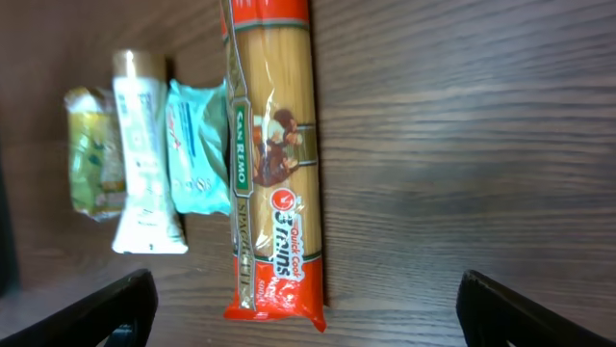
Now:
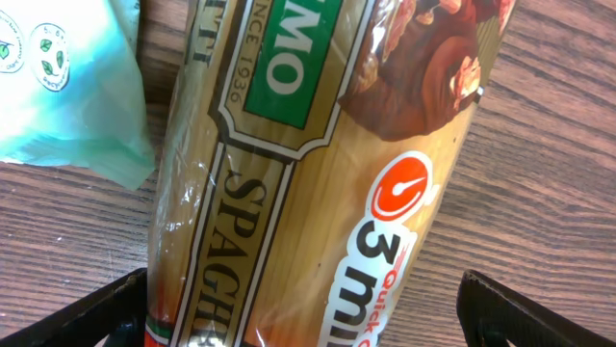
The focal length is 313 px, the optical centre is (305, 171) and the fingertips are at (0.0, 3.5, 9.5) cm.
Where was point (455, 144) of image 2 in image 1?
[300, 182]
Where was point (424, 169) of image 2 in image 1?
[288, 192]
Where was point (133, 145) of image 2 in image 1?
[226, 202]
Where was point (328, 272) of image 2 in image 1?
[270, 229]
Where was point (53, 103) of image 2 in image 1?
[207, 195]
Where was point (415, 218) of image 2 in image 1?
[296, 208]
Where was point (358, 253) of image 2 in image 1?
[278, 222]
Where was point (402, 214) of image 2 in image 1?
[290, 208]
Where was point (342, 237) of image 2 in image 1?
[270, 217]
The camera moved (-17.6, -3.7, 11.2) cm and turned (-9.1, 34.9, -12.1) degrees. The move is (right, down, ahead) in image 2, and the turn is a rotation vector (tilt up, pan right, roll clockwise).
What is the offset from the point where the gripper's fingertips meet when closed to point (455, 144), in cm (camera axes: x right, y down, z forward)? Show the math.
In image 1: (300, 182)
Lens distortion: small
With the camera's turn undone = (300, 182) rotated by (9.1, -34.9, 12.1) degrees = (83, 102)
Parallax in x = 83 − 455 = -372 px
Pixels from centre = 83 − 305 = -222 px
Depth = (focal length × move right − pixels from centre × move ahead) ÷ parallax = (313 × (-17.6) − (-222) × 11.2) ÷ (-372) = (-5508.8 − (-2486.4)) ÷ (-372) = -3022.4 ÷ (-372) = 8.1 cm
Right of the camera = (x − centre x) × depth ÷ focal length = (455 − 305) × 8.1 ÷ 313 = 3.9 cm
Down from the camera = (y − centre y) × depth ÷ focal length = (144 − 171) × 8.1 ÷ 313 = -0.7 cm
Offset = (right, down, depth) − fingertips = (3.9, -0.7, 8.1) − (0.0, 3.5, 9.5) = (3.9, -4.2, -1.4) cm
Would the fingertips close on that exact spot? no
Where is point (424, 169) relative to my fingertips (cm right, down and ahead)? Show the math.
In image 1: (288, 192)
Lens distortion: small
With the camera's turn undone = (288, 192) rotated by (9.1, -34.9, 12.1) degrees = (62, 110)
Parallax in x = 62 − 424 = -362 px
Pixels from centre = 62 − 305 = -243 px
Depth = (focal length × move right − pixels from centre × move ahead) ÷ parallax = (313 × (-17.6) − (-243) × 11.2) ÷ (-362) = (-5508.8 − (-2721.6)) ÷ (-362) = -2787.2 ÷ (-362) = 7.7 cm
Right of the camera = (x − centre x) × depth ÷ focal length = (424 − 305) × 7.7 ÷ 313 = 2.9 cm
Down from the camera = (y − centre y) × depth ÷ focal length = (169 − 171) × 7.7 ÷ 313 = 0.0 cm
Offset = (right, down, depth) − fingertips = (2.9, 0.0, 7.7) − (0.0, 3.5, 9.5) = (2.9, -3.5, -1.8) cm
Would the fingertips close on that exact spot? no
